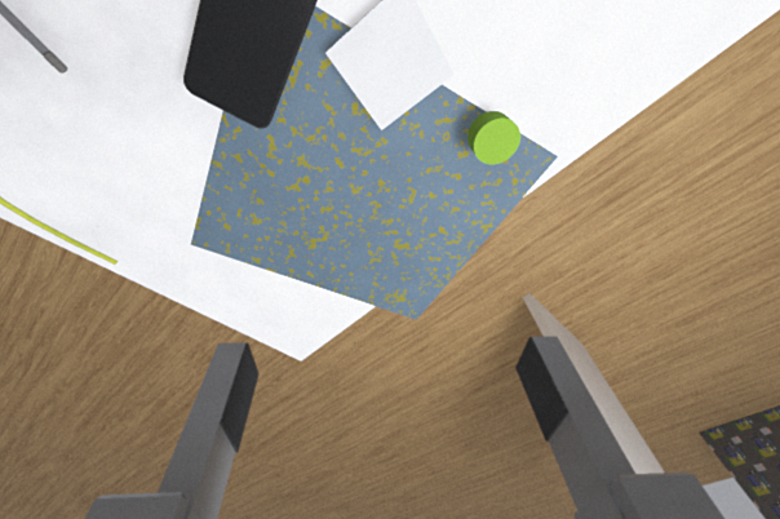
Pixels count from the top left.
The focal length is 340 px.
the cylinder left/right from fingers = Right 10.3 centimetres.
side shift to align with the tile = Right 1.5 centimetres.
L/R of the phone w.r.t. gripper = Left.
TCP lateral offset to point (404, 75) = Right 2.6 centimetres.
gap fingertips point (605, 87) = 31.1 centimetres.
point (486, 47) lateral side vs the fingertips = Right.
the cylinder forward separation from the gripper tips along the approach axis = 20.8 centimetres.
